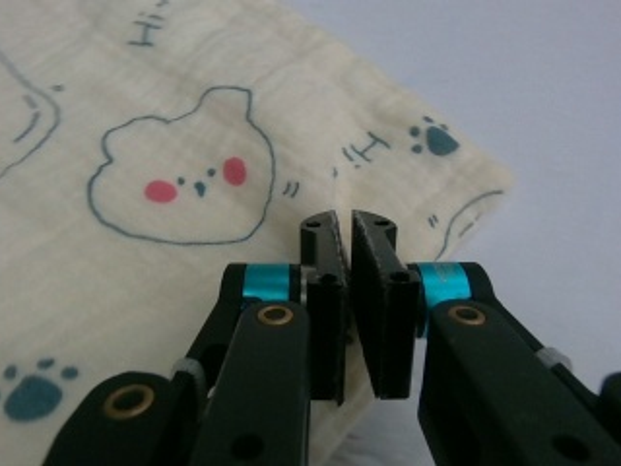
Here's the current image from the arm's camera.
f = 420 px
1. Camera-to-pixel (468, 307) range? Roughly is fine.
0.07 m
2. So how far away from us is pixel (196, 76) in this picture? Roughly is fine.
0.12 m
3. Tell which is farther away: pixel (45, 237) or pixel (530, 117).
Pixel (530, 117)
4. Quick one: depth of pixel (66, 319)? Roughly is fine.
0.09 m
